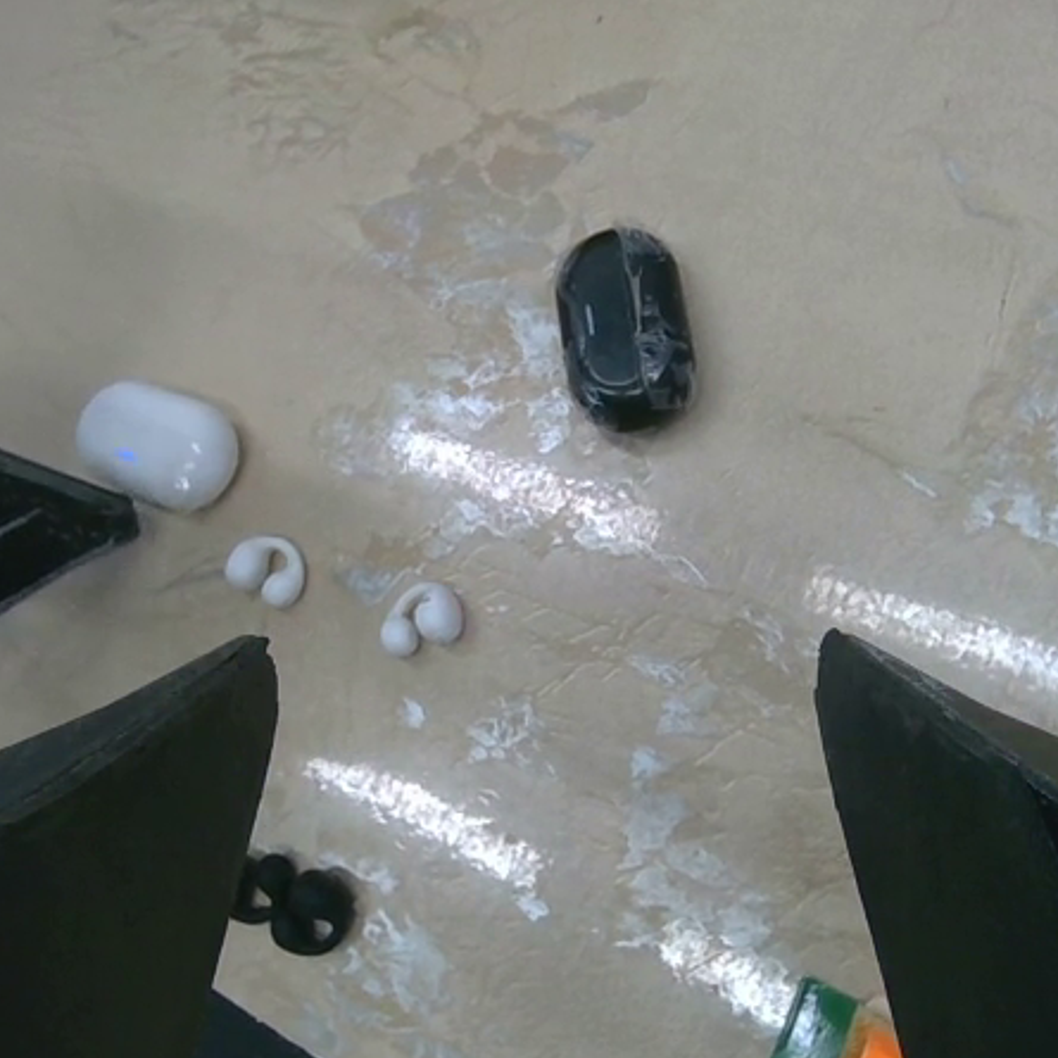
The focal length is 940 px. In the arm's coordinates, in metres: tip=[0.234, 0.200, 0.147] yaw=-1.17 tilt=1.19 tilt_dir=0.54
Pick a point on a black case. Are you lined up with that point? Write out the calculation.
Black case: pixel (628, 326)
Spot straight below the gripper: (701, 729)
Error right in the picture ≈ -0.010 m
Error up in the picture ≈ 0.115 m
Picture right, in the arm's axes = (cos(yaw), sin(yaw)) = (cos(-1.17), sin(-1.17)) = (0.390, -0.921)
Picture up, in the arm's axes = (-sin(yaw), cos(yaw)) = (0.921, 0.390)
Move = error right · picture right + error up · picture up = -0.010 · (0.390, -0.921) + 0.115 · (0.921, 0.390) = (0.102, 0.054) m
New position = tip + move = (0.234, 0.200) + (0.102, 0.054) = (0.336, 0.254) m
Distance to move = √(0.102² + 0.054²) = 0.115 m
Lined up (within 0.02 m)? 0.115 ≥ 0.02, so no
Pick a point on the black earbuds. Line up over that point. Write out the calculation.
Black earbuds: pixel (296, 897)
Spot straight below the gripper: (701, 729)
Error right in the picture ≈ -0.126 m
Error up in the picture ≈ -0.049 m
Picture right, in the arm's axes = (cos(yaw), sin(yaw)) = (cos(-1.17), sin(-1.17)) = (0.390, -0.921)
Picture up, in the arm's axes = (-sin(yaw), cos(yaw)) = (0.921, 0.390)
Move = error right · picture right + error up · picture up = -0.126 · (0.390, -0.921) + (-0.049) · (0.921, 0.390) = (-0.094, 0.097) m
New position = tip + move = (0.234, 0.200) + (-0.094, 0.097) = (0.140, 0.297) m
Distance to move = √((-0.094)² + 0.097²) = 0.135 m
Lined up before the move (within 0.02 m)? 0.135 ≥ 0.02, so no
